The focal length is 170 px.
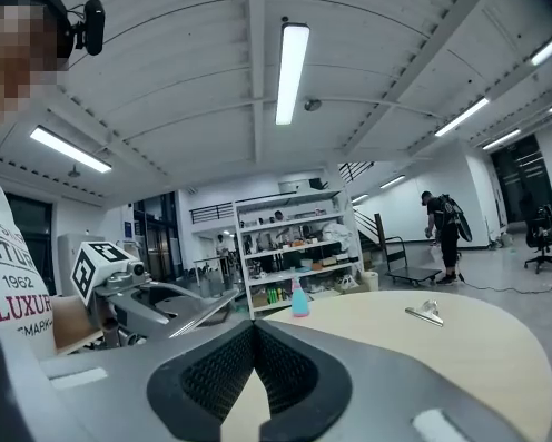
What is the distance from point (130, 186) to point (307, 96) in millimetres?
3716

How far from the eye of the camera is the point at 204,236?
4.773 meters

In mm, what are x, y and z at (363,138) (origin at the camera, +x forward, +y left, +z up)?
(2805, -1611, 1500)

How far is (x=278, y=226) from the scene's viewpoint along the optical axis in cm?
272.2

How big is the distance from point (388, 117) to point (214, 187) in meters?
4.528

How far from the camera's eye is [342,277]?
2683mm

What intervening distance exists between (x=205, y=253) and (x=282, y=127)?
4.007 m

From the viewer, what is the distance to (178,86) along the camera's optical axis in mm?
1331

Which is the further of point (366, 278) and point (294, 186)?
point (294, 186)

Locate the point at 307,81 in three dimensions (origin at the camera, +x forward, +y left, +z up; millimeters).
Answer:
(1699, -413, 1644)

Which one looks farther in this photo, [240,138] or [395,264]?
[395,264]

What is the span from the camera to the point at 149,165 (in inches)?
92.19

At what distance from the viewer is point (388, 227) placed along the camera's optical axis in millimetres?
5635

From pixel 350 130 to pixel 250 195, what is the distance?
3.076 meters

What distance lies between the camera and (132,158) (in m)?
1.893

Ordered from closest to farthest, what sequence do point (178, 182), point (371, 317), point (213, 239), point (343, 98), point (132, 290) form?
point (132, 290) < point (371, 317) < point (343, 98) < point (178, 182) < point (213, 239)

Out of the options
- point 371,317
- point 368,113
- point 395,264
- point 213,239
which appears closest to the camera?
point 371,317

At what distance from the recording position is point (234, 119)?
2089 mm

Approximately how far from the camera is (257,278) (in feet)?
8.547

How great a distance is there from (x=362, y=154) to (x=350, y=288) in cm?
293.6

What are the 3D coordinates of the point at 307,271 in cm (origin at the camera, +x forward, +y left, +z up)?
(268.0, -52.8, -81.3)

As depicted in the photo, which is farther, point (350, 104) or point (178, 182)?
point (178, 182)

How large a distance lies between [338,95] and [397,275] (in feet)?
10.119
